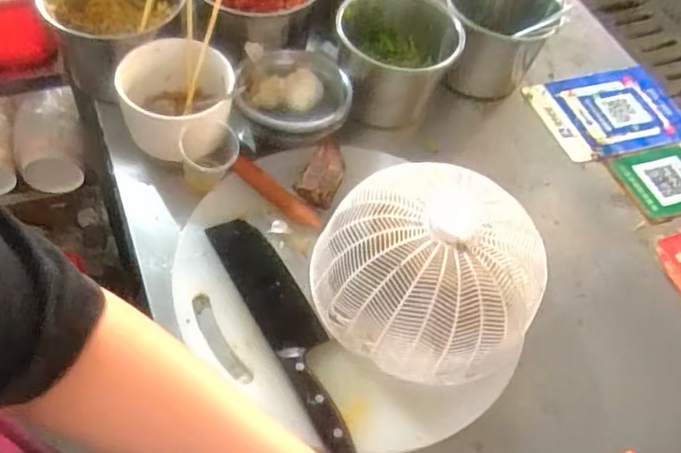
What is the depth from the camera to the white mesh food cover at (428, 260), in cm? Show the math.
Edges: (309, 273), (548, 273)
Real span across the line of sight ≈ 24.2 cm
Apparent span = 548 - 309 = 239 px
Focal length ≈ 580 px
Distance = focal length · real span / apparent span = 580 · 24.2 / 239 = 58.7 cm
